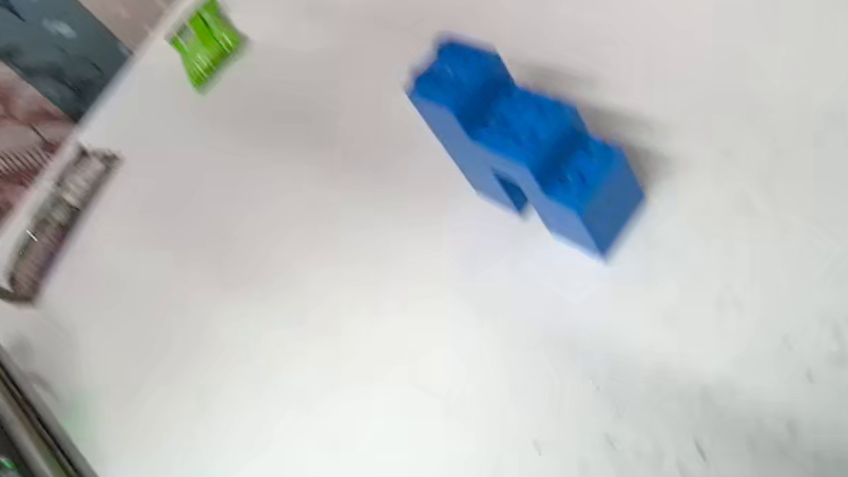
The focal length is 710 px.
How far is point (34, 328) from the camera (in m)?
0.51
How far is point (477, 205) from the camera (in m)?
0.35
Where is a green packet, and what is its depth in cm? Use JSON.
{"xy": [208, 37], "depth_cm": 57.3}
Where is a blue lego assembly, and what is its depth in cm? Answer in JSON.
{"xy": [524, 151], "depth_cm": 27.8}
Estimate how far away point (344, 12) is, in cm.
51.4
